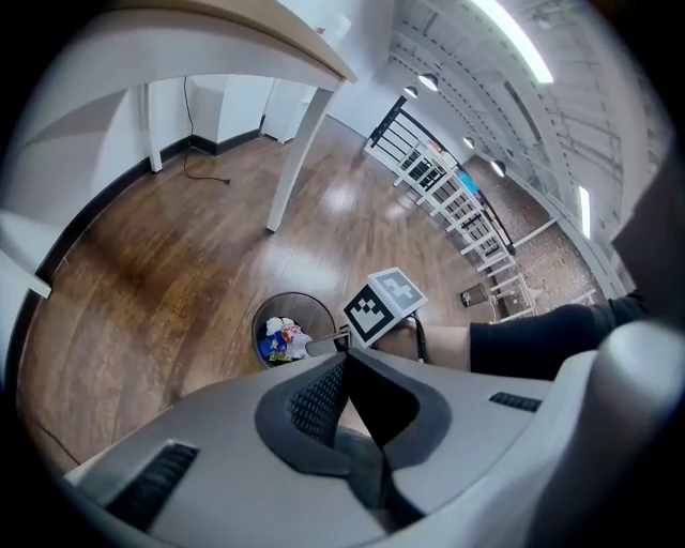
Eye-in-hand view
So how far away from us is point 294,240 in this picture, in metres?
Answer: 0.863 m
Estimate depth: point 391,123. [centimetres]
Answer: 208.0 cm
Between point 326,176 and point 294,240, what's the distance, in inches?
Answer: 34.5 in
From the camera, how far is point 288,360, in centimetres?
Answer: 55.5 cm
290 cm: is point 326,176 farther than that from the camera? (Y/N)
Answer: N
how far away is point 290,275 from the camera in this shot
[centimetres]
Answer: 75.9 cm
